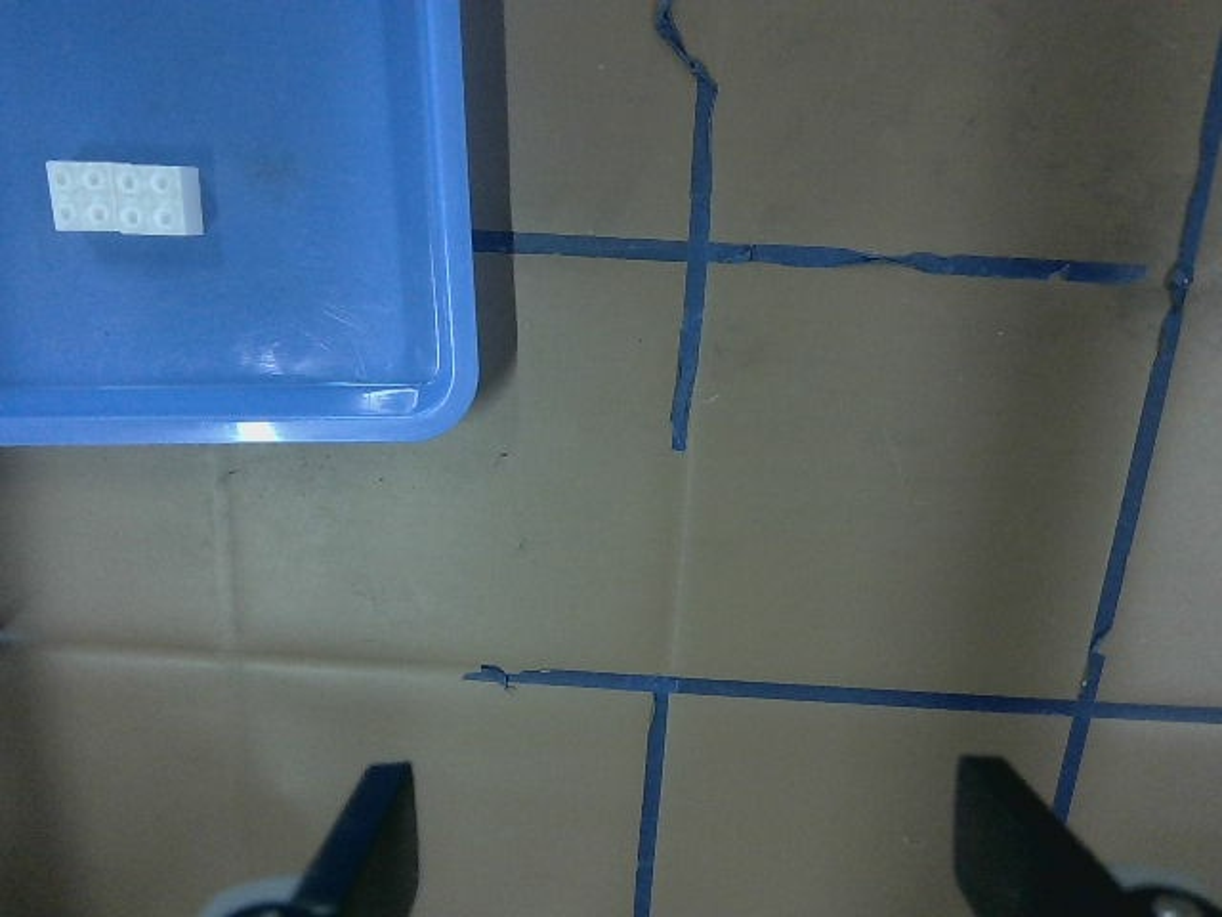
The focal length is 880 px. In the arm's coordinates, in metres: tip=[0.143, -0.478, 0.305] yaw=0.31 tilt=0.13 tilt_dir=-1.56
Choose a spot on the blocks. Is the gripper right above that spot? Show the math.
Blocks: at (125, 197)
Going straight down, the gripper lands at: (661, 444)
Error right in the picture ~ -0.252 m
Error up in the picture ~ 0.127 m
Picture right, in the arm's axes = (cos(yaw), sin(yaw)) = (cos(0.31), sin(0.31)) = (0.952, 0.305)
Picture up, in the arm's axes = (-sin(yaw), cos(yaw)) = (-0.305, 0.952)
Move = error right * picture right + error up * picture up = -0.252 * (0.952, 0.305) + 0.127 * (-0.305, 0.952) = (-0.279, 0.044) m
New position = tip + move = (0.143, -0.478) + (-0.279, 0.044) = (-0.136, -0.434) m
Length of the move = sqrt((-0.279)**2 + 0.044**2) = 0.282 m
Lined up (within 0.02 m)? 0.282 >= 0.02, so no
